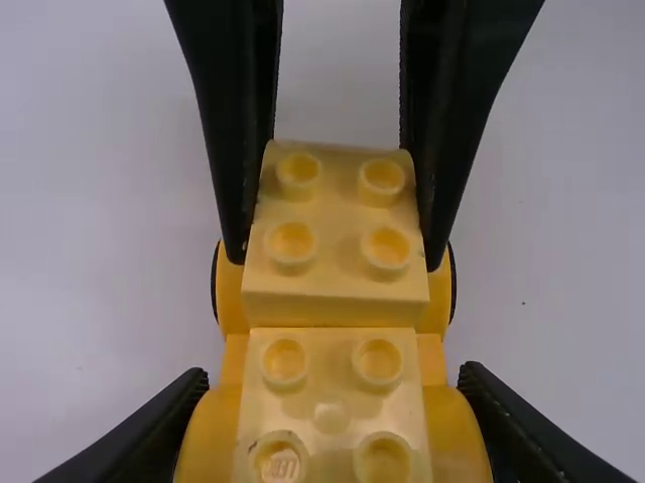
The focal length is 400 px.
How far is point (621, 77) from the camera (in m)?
0.186
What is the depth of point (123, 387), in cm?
11.0
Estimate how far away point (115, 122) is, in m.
0.177
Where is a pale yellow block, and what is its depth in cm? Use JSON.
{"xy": [335, 256], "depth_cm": 7.7}
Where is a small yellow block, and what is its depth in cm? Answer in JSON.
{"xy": [333, 403], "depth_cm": 7.0}
